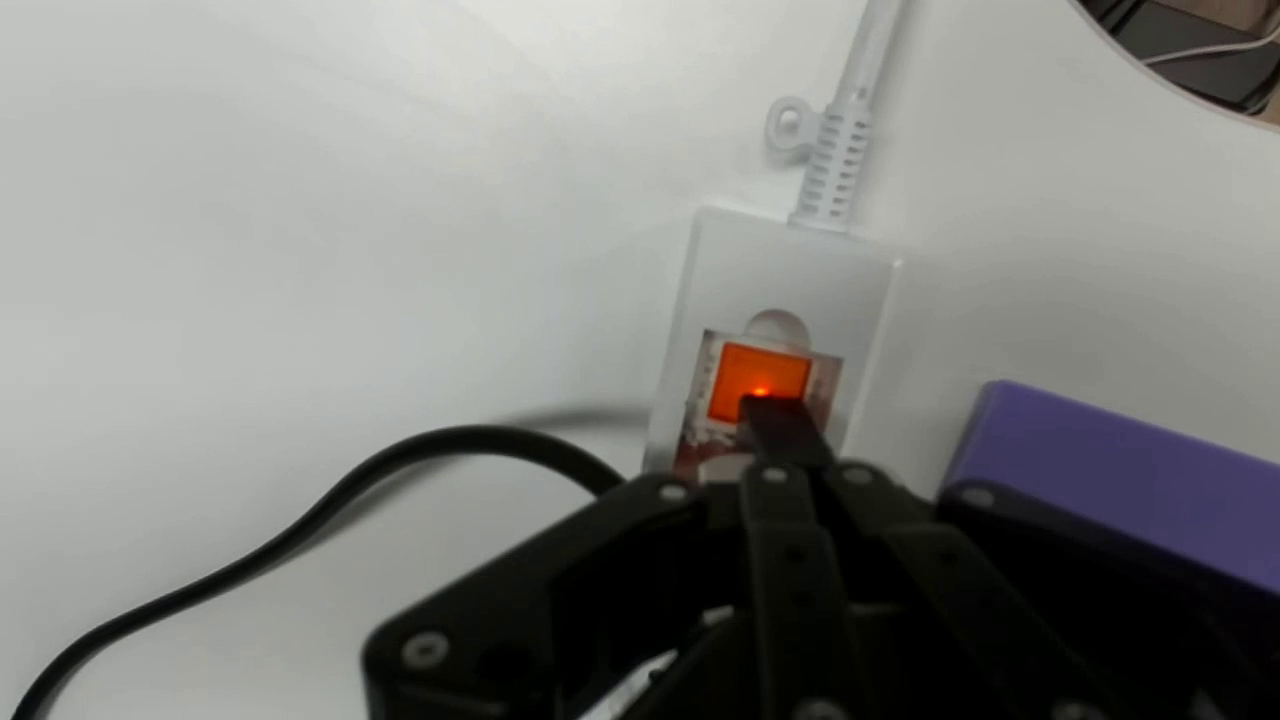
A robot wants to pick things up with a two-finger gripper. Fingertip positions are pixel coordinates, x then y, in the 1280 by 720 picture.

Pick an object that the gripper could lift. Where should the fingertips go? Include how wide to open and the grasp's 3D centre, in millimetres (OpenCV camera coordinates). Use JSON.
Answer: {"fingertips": [[367, 406], [421, 498]], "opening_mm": 33, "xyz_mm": [-75, 27, 221]}

